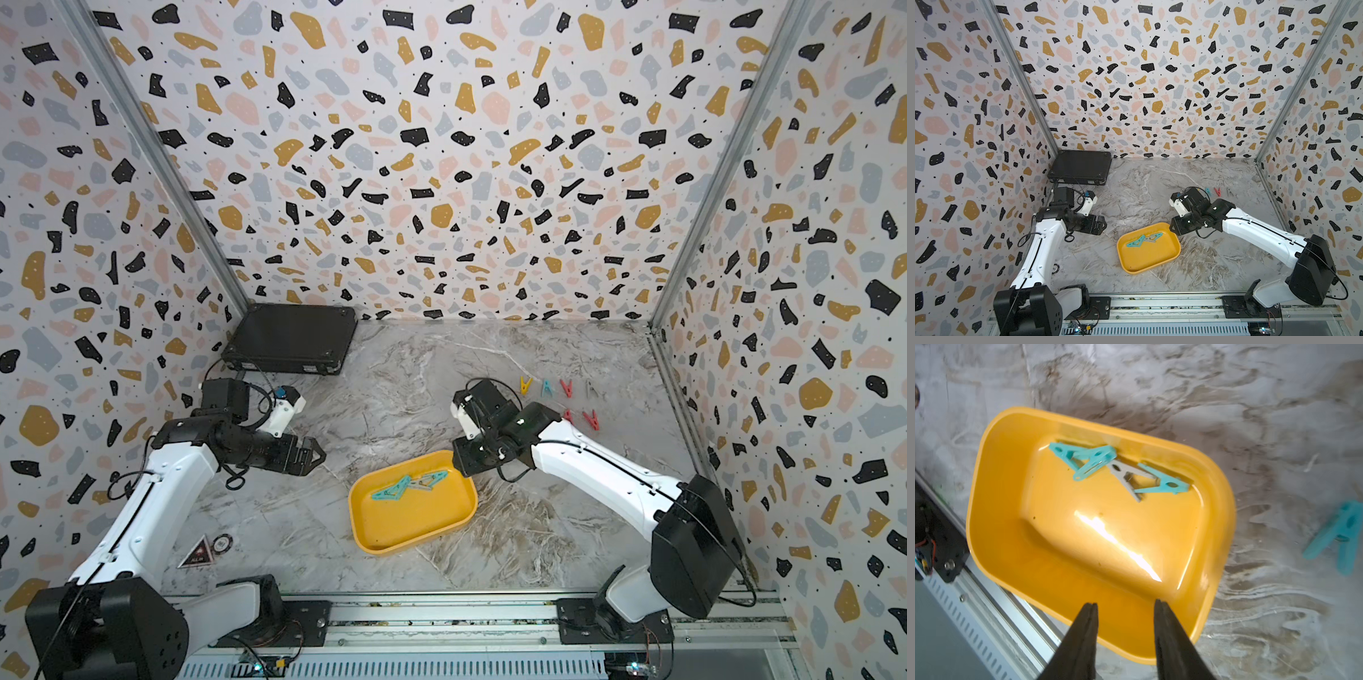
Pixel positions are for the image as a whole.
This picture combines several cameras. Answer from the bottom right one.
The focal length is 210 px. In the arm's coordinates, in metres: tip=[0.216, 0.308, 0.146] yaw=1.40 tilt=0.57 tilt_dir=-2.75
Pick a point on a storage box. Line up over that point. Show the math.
Storage box: at (977, 504)
Spot straight below the gripper: (1167, 550)
Offset right in the image: about -0.191 m
Offset up in the image: about 0.043 m
Image right, in the arm's axes = (cos(yaw), sin(yaw)) = (cos(1.40), sin(1.40)) = (0.170, 0.985)
Image up, in the arm's axes = (-sin(yaw), cos(yaw)) = (-0.985, 0.170)
Move = offset right * image right + offset up * image up = -0.191 * (0.170, 0.985) + 0.043 * (-0.985, 0.170) = (-0.075, -0.181) m
New position = tip + move = (0.216, 0.308) + (-0.075, -0.181) = (0.141, 0.127) m
Length of the move = sqrt((-0.075)^2 + (-0.181)^2) = 0.196 m
Lined up before the move (within 0.02 m)? 0.196 >= 0.02, so no
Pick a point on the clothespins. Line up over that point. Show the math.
Clothespins: at (1104, 454)
Spot straight below the gripper: (1167, 550)
Offset right in the image: about -0.061 m
Offset up in the image: about 0.093 m
Image right, in the arm's axes = (cos(yaw), sin(yaw)) = (cos(1.40), sin(1.40)) = (0.170, 0.985)
Image up, in the arm's axes = (-sin(yaw), cos(yaw)) = (-0.985, 0.170)
Move = offset right * image right + offset up * image up = -0.061 * (0.170, 0.985) + 0.093 * (-0.985, 0.170) = (-0.102, -0.044) m
New position = tip + move = (0.216, 0.308) + (-0.102, -0.044) = (0.114, 0.264) m
Length of the move = sqrt((-0.102)^2 + (-0.044)^2) = 0.111 m
Lined up before the move (within 0.02 m)? 0.111 >= 0.02, so no
